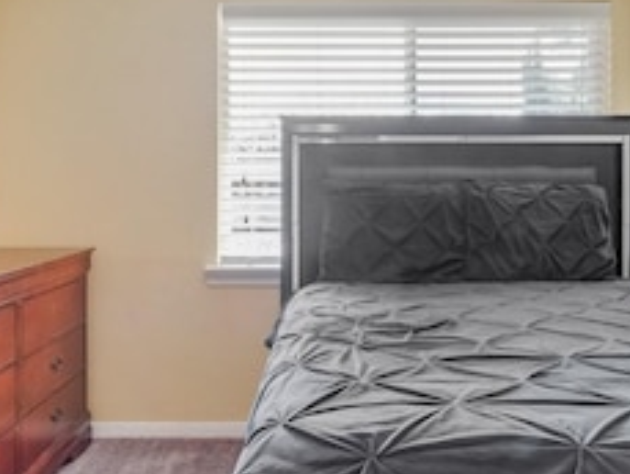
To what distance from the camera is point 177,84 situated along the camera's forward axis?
3.93 metres

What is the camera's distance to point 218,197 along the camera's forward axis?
13.0 feet

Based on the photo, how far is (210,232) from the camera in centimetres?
397

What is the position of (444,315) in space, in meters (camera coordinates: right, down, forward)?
(0.37, 0.22, 2.43)

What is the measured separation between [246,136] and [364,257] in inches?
39.6

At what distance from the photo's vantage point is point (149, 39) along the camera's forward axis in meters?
3.92

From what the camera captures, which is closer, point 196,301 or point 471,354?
point 471,354

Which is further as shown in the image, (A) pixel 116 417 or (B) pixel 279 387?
(A) pixel 116 417

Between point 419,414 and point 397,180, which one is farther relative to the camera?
point 397,180

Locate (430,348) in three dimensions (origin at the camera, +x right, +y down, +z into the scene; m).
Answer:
(0.27, 0.25, 1.97)

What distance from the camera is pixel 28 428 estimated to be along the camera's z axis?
3175 mm

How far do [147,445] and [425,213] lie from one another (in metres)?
1.67

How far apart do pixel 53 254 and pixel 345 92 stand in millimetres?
1510

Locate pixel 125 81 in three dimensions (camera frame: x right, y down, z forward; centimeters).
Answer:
(-88, -73, 393)

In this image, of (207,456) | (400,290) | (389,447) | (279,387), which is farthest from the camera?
(207,456)

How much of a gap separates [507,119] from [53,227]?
2.13 metres

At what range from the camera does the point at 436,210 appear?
3.37m

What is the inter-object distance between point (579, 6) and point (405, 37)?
82 cm

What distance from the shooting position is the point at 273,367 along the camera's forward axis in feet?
6.43

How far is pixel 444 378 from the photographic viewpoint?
1658 mm

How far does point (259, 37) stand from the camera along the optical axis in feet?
13.0

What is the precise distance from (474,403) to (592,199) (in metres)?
2.19

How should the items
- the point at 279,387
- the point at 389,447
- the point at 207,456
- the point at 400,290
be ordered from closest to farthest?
the point at 389,447 → the point at 279,387 → the point at 400,290 → the point at 207,456
